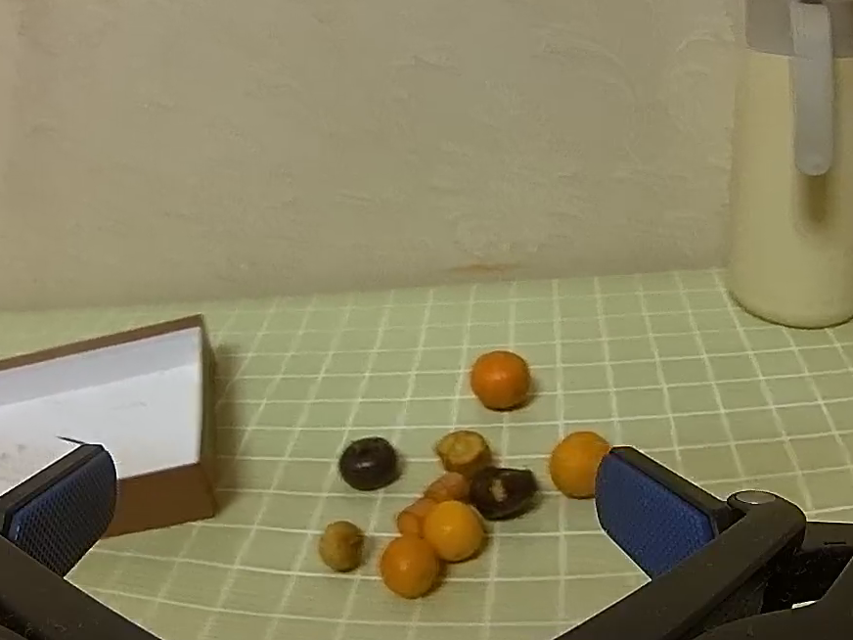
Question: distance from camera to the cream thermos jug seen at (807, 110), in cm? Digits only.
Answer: 40.7

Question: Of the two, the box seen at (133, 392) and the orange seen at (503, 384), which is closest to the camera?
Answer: orange

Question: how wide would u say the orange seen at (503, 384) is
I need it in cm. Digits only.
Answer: 4.2

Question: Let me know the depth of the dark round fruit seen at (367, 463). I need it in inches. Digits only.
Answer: 17.8

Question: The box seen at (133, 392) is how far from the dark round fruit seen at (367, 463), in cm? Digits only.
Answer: 25.3

